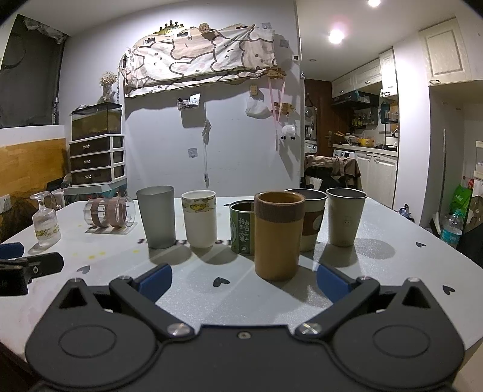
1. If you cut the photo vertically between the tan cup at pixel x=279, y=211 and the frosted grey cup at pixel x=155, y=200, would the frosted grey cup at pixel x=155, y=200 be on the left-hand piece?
Yes.
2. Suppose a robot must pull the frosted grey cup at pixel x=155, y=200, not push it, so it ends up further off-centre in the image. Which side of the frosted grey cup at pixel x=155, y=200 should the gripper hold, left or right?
Left.
